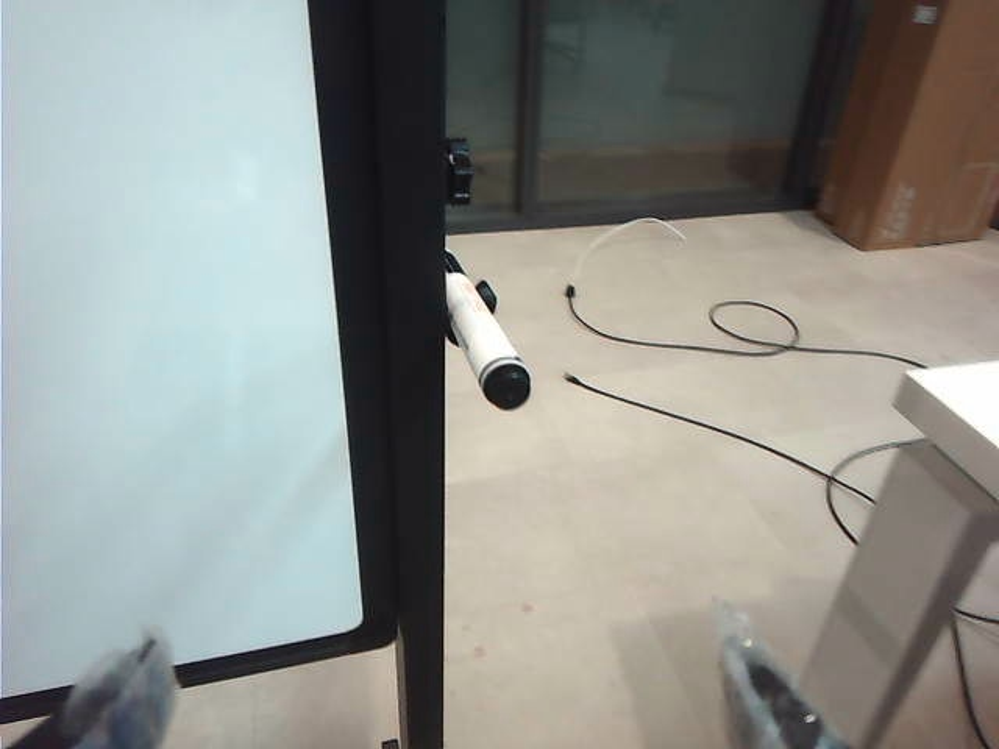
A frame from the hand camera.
Along the approach direction, how far must the gripper still advance to reach the whiteboard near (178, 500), in inches? Leave out the unit. Answer: 5.6
Could you tell me how far to the left or right the whiteboard is from the fingers, in inches? Leave out the unit. Count right as positive. Answer: -4.7
